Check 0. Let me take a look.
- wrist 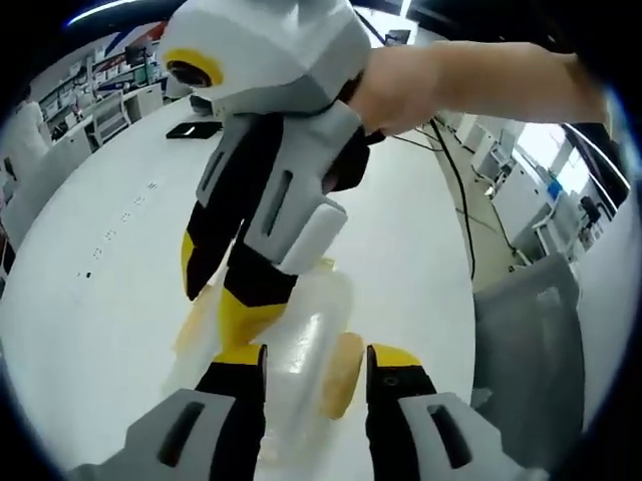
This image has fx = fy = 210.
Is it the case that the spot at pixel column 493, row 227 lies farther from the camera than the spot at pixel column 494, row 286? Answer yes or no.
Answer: yes
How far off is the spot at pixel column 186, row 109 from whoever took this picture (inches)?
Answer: 23
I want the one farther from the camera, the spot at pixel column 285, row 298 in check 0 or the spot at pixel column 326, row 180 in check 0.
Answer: spot at pixel column 285, row 298 in check 0
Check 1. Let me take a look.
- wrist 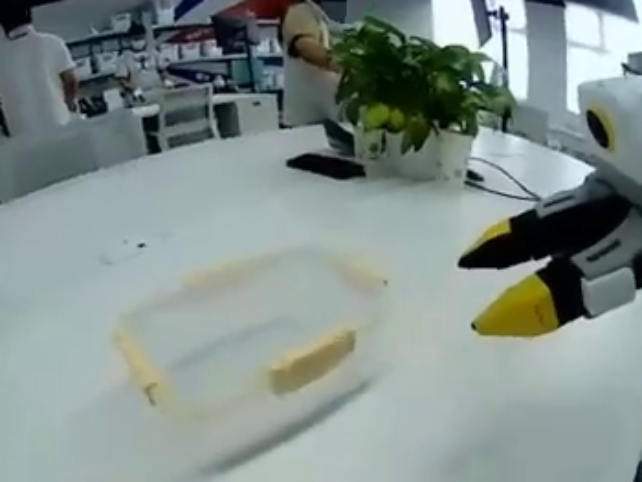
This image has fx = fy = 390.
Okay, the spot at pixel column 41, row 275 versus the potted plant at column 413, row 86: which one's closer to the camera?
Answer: spot at pixel column 41, row 275
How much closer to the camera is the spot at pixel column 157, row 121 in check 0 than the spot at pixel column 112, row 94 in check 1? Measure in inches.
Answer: 160
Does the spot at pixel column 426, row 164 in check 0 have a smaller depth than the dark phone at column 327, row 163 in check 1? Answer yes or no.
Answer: yes
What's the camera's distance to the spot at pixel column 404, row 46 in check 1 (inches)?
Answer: 28
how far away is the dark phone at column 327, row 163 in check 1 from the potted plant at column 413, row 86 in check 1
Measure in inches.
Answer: 10
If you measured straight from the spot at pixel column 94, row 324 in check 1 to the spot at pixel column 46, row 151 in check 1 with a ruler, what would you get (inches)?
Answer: 32
